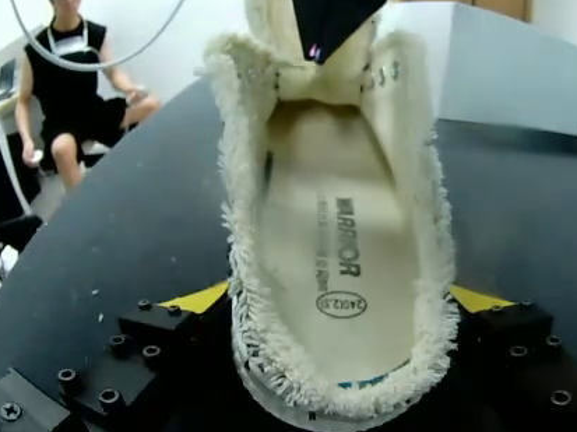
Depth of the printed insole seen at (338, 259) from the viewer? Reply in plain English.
Roughly 12.2 centimeters from the viewpoint.
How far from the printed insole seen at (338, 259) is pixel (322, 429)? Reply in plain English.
My estimate is 6.9 centimeters.
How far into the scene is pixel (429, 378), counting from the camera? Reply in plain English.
About 7.0 centimeters.
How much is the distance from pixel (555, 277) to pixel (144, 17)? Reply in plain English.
That's roughly 186.6 centimeters.
